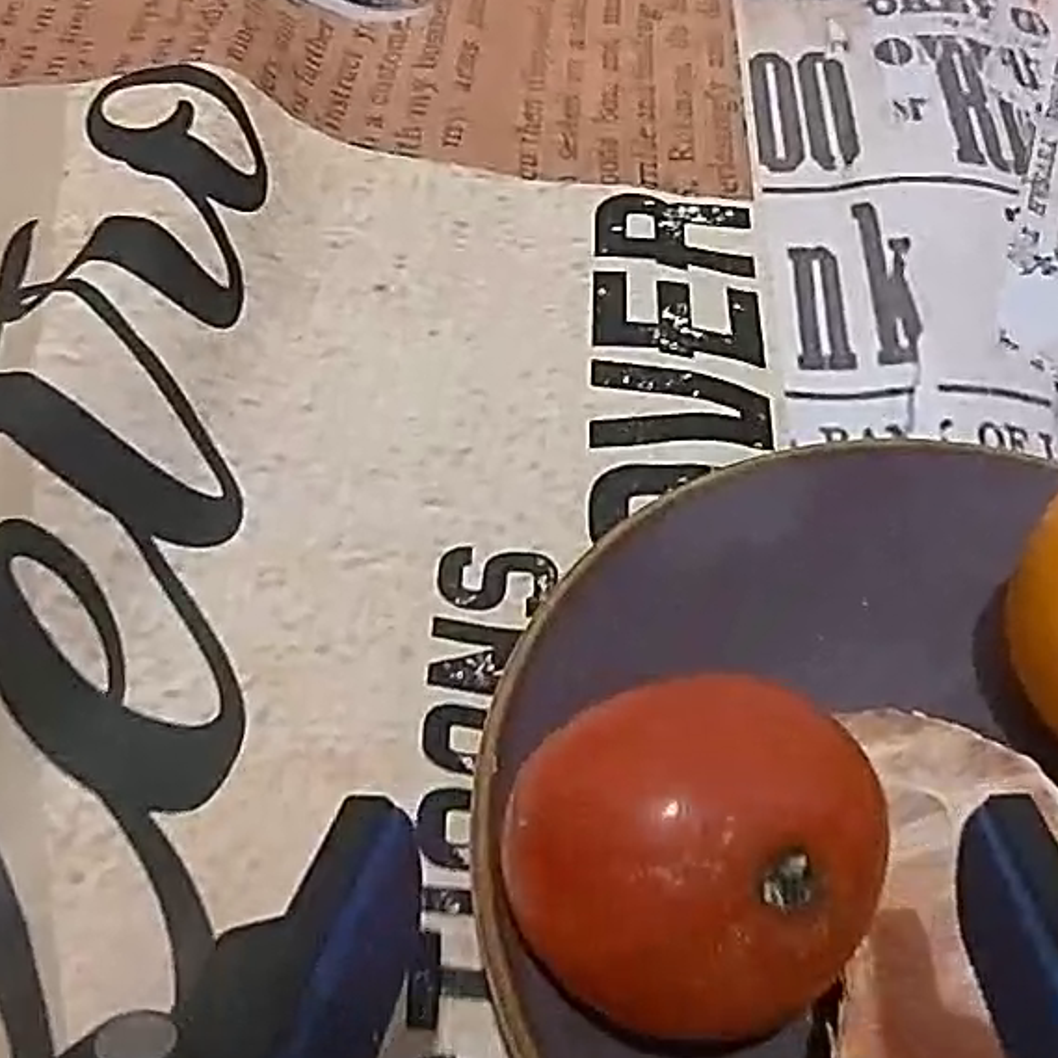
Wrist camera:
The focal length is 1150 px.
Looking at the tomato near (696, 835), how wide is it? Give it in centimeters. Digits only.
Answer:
4.6
